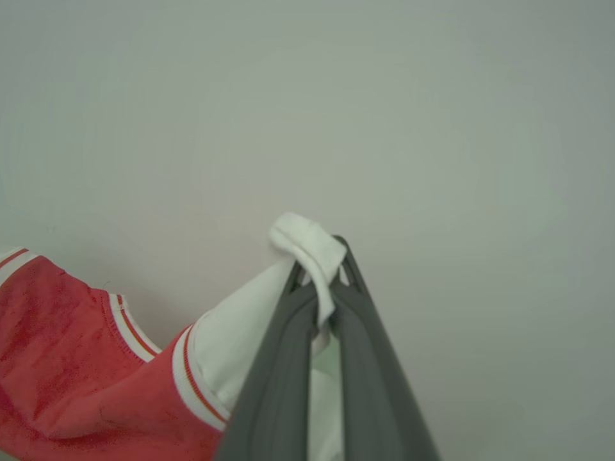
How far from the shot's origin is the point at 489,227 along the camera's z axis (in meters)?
0.243

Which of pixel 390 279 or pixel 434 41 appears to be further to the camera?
pixel 390 279

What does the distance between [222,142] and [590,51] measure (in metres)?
0.278

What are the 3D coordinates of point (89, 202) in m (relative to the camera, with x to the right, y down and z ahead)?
(-0.230, -0.030, 0.333)

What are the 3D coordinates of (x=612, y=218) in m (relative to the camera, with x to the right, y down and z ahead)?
(0.229, -0.009, 0.218)

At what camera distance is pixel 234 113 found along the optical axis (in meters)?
0.263

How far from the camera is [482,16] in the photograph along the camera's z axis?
19.9 centimetres

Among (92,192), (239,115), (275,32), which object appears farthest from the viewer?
(92,192)

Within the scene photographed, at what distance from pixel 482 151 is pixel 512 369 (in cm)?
20.4

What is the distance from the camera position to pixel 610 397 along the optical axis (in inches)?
10.35

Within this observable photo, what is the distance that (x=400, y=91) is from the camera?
0.227 meters

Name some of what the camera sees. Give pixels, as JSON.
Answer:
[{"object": "garment", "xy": [40, 358]}]

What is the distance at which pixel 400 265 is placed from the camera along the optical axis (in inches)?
10.66

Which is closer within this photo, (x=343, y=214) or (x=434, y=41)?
(x=434, y=41)

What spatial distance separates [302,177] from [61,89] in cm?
24.9

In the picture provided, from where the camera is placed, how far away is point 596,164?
210mm

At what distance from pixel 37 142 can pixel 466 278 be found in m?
0.442

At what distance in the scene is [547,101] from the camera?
0.206m
